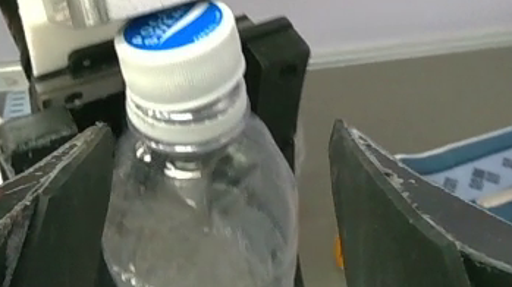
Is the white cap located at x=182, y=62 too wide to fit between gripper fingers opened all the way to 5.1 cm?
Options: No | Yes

No

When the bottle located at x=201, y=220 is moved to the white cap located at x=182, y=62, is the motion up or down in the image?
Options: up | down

up

